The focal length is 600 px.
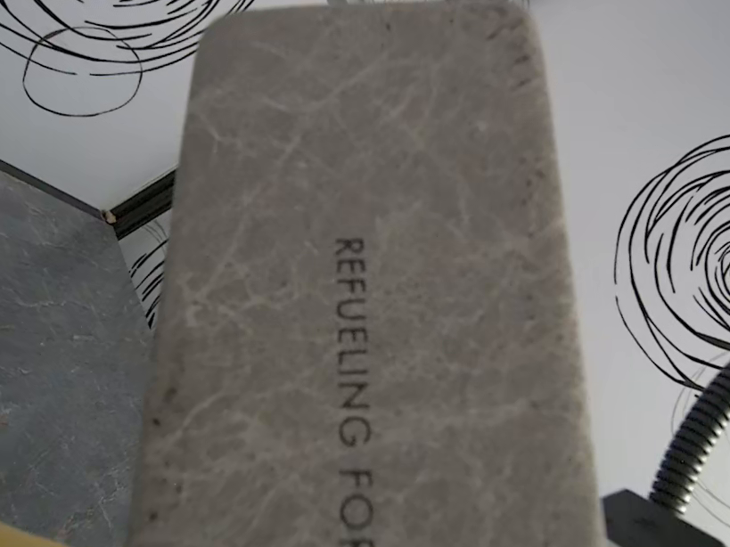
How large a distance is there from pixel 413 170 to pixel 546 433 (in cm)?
4.6

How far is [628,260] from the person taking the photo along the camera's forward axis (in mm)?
702

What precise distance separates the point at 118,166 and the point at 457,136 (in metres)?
0.76

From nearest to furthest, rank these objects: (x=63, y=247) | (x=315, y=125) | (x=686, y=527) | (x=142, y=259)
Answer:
1. (x=315, y=125)
2. (x=686, y=527)
3. (x=63, y=247)
4. (x=142, y=259)

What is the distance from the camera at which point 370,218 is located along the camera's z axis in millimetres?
98

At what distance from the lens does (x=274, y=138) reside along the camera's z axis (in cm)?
10.5

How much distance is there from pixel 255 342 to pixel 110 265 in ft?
2.41

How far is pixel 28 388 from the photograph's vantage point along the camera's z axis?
0.51 meters

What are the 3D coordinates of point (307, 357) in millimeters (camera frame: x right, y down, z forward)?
(-9, 12, 88)

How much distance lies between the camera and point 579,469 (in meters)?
0.08

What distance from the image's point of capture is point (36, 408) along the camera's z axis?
509 mm

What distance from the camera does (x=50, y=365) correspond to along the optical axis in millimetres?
554

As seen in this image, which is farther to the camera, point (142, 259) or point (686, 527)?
point (142, 259)

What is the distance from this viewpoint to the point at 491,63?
0.371 ft

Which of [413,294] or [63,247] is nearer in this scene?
[413,294]

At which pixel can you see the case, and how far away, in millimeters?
[367,432], 83 millimeters

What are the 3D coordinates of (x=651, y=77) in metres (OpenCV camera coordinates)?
(0.344, -0.217, 0.741)

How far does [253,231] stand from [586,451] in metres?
0.06
